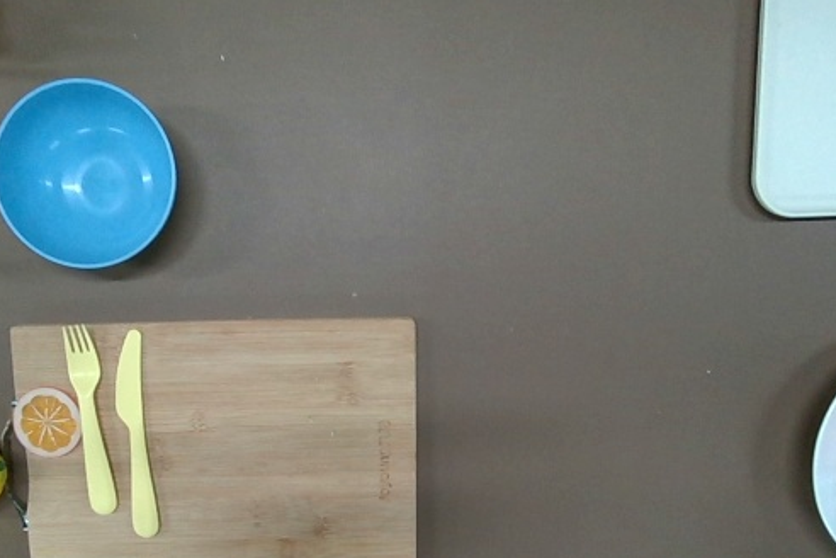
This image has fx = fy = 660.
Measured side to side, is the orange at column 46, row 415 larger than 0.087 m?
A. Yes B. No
B
